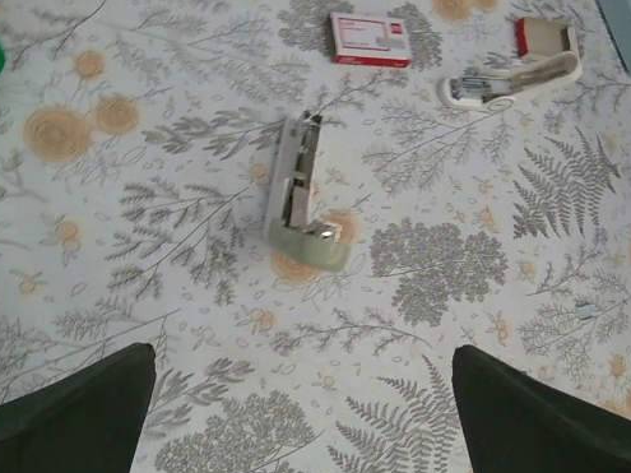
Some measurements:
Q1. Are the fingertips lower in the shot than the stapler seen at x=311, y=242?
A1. yes

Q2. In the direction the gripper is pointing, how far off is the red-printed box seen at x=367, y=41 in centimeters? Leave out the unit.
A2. 33.1

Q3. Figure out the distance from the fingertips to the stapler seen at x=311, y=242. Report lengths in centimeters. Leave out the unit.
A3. 11.2

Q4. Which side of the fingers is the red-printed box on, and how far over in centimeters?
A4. right 4.9

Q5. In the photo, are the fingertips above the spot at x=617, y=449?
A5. yes

